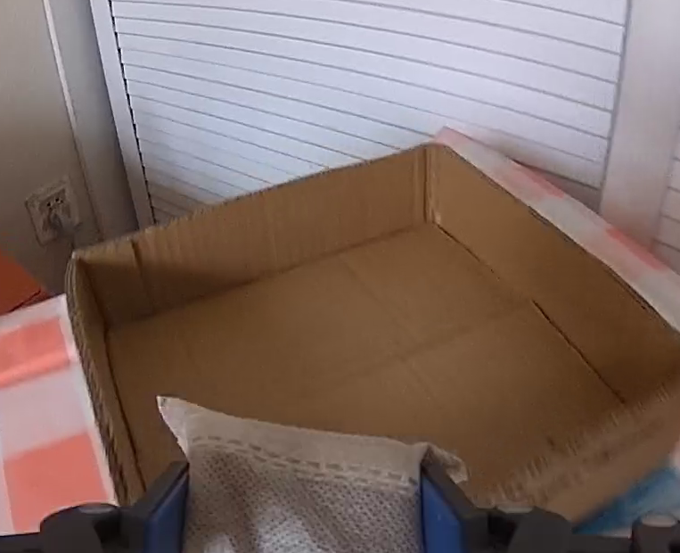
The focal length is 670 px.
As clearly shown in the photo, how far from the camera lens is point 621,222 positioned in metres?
0.50

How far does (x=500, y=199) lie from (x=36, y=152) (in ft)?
2.58

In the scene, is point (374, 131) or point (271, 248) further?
point (374, 131)

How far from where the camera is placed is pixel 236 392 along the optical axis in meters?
0.35

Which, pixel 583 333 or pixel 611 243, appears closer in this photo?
pixel 583 333

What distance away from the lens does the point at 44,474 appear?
1.066 ft

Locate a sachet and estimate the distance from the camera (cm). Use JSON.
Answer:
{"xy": [306, 550], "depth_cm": 12.9}

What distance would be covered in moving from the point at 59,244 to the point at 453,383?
86.2 cm

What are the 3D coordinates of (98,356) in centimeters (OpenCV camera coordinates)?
(-12.7, 4.1, 33.2)

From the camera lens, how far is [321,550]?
0.13 m

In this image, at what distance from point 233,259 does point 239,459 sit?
0.29 m

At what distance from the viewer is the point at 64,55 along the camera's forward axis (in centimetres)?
88.8

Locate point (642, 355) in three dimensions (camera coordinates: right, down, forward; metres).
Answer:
(0.150, 0.037, 0.304)

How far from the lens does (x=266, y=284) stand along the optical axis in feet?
1.41

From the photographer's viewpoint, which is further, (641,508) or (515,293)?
(515,293)

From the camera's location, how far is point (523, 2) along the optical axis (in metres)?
0.50

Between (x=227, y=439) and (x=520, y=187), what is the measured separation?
0.44 metres

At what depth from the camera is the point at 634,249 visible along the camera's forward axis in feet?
1.50
